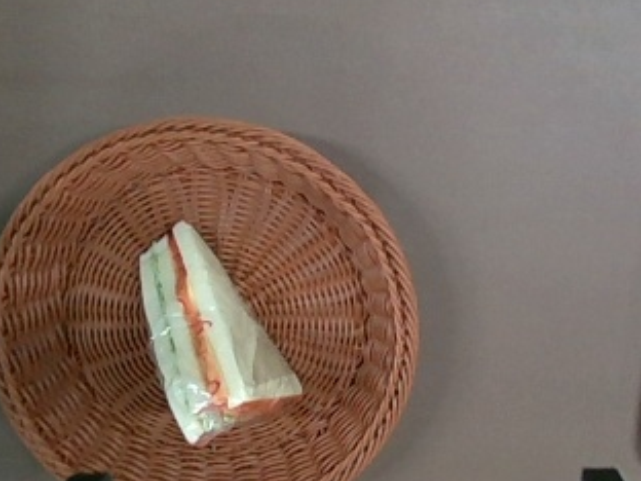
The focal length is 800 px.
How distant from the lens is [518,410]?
2.002 feet

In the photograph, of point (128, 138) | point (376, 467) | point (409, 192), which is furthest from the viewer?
point (376, 467)

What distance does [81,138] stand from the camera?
60.2 centimetres

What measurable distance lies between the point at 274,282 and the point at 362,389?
0.101 metres

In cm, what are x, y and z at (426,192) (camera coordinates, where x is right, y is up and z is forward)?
(7.9, 3.6, 58.5)

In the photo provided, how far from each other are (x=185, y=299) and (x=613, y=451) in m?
0.350

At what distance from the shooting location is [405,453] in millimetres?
625

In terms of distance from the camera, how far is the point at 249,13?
574 millimetres

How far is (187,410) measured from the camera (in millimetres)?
505

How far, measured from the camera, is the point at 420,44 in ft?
1.855

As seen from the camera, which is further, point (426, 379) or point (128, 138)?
point (426, 379)

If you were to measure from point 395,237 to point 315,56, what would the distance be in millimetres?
144

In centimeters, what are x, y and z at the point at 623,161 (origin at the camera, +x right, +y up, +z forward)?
(22.5, 5.9, 56.6)

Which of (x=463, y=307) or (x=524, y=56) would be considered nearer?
(x=524, y=56)

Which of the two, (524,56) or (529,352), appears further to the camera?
(529,352)

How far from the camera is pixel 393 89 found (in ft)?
1.881

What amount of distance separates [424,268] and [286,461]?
17.5 centimetres

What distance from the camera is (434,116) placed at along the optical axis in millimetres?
574

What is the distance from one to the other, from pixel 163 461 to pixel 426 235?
0.840 feet

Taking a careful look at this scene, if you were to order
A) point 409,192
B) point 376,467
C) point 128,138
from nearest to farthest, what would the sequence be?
point 128,138 < point 409,192 < point 376,467

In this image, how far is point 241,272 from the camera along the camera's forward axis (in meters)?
0.584

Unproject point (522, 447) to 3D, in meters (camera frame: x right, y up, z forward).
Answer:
(0.159, -0.163, 0.616)

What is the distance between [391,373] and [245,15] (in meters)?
0.272
